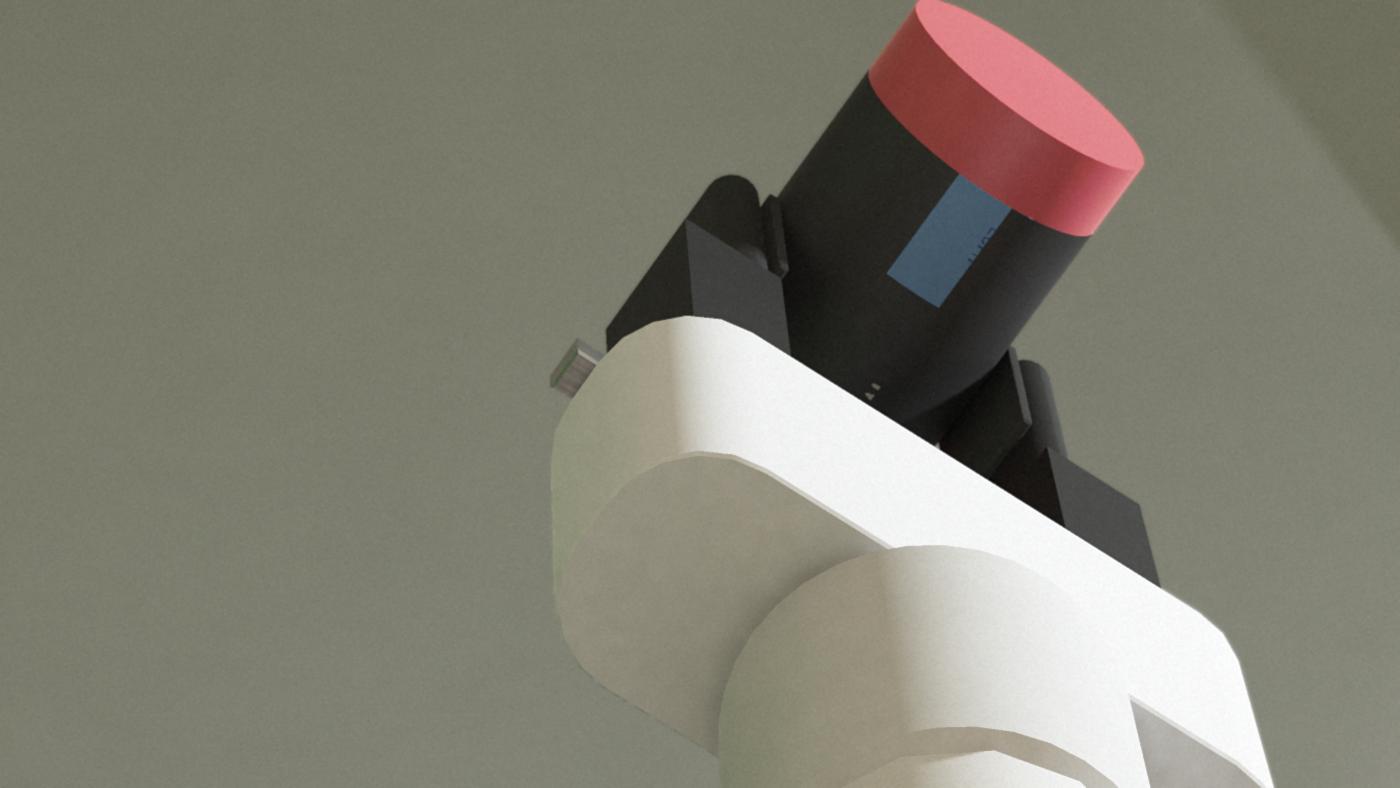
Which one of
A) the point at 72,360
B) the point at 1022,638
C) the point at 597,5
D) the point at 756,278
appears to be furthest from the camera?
the point at 597,5

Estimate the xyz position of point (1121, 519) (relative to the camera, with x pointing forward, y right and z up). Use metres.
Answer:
(1.066, 0.073, -0.022)

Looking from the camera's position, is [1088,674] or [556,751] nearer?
[1088,674]

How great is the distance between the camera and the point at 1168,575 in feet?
8.653

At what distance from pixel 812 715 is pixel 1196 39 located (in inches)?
82.71

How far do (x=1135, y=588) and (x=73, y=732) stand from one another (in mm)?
1613

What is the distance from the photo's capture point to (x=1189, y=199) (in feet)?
9.395

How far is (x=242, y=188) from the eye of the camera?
289.4 centimetres

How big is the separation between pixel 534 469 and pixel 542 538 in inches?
1.97

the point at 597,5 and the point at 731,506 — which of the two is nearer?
the point at 731,506

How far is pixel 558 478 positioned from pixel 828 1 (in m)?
2.047

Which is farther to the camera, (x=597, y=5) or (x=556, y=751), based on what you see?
(x=597, y=5)

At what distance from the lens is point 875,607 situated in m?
0.918

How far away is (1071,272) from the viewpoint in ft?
9.250

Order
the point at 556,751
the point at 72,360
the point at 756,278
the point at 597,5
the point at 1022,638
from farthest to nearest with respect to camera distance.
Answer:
the point at 597,5 > the point at 72,360 > the point at 556,751 > the point at 756,278 > the point at 1022,638

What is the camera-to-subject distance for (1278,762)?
99.82 inches

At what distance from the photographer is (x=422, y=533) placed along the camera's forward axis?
8.782ft

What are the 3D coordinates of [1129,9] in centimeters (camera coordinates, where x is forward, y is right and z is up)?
(299.5, 21.0, 18.8)

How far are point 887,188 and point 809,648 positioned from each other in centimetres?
18.8

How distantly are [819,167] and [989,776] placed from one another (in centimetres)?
25.5

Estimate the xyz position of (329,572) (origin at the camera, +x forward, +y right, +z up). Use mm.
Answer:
(2657, -161, -77)

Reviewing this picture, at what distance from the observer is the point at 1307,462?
269.9 cm

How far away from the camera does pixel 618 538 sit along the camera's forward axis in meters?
0.938
